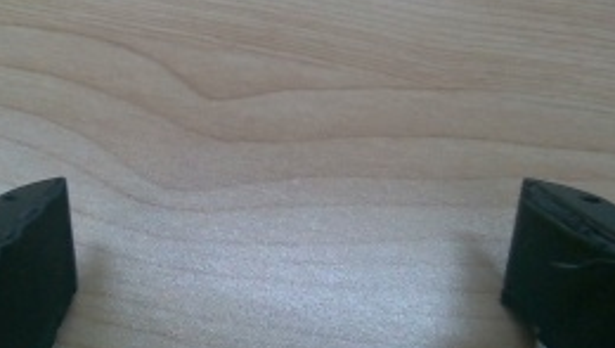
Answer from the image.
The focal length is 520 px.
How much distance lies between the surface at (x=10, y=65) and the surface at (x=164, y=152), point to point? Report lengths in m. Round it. ~0.05m
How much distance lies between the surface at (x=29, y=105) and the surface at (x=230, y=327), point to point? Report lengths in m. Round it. ~0.07m
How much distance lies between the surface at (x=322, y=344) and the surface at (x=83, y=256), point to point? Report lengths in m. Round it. ~0.05m
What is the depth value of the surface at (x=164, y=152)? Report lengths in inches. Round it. I'd say 4in.
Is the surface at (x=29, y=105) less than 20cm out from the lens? yes
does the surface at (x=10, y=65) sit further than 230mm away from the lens no
